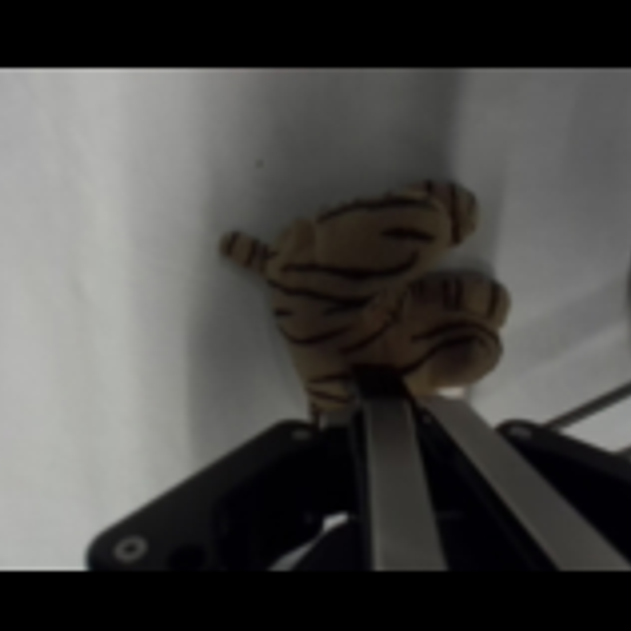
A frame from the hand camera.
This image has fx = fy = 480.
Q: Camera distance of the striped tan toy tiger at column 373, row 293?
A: 16.5 centimeters
